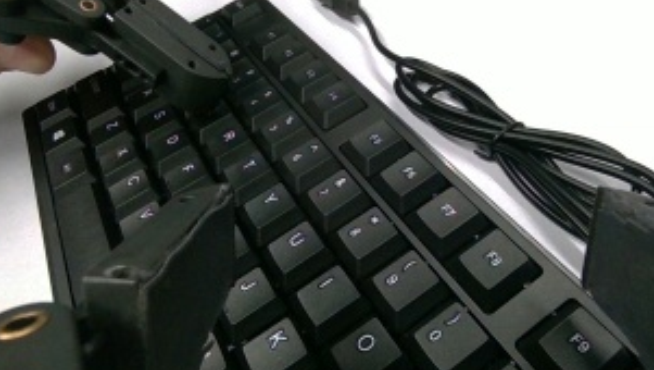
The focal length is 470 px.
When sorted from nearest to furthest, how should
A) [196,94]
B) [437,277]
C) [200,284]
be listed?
[200,284], [437,277], [196,94]

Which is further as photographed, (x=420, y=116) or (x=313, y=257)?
(x=420, y=116)

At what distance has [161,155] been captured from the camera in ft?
0.600

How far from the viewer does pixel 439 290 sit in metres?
0.122

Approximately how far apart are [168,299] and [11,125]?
232mm

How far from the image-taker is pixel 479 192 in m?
0.137

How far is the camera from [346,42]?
235mm

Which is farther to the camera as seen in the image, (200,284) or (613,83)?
(613,83)

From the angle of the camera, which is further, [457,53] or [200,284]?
[457,53]

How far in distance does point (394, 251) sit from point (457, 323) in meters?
0.028

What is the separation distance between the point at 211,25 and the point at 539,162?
0.167 m

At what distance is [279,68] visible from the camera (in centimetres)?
19.7

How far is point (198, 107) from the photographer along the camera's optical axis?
181 millimetres

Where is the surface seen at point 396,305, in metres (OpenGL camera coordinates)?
(0.018, -0.031, -0.122)

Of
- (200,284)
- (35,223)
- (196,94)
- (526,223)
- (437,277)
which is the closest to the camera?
(200,284)

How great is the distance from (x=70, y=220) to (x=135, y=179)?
26 mm

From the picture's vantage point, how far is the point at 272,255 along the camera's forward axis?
0.466 ft

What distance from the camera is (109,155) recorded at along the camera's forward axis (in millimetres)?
191

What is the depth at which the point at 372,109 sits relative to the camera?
172mm

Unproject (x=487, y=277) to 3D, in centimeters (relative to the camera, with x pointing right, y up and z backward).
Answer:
(4.2, -2.4, -11.9)

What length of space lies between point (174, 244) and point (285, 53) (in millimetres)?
145

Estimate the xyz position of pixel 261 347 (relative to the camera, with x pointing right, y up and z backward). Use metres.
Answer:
(-0.017, -0.042, -0.125)
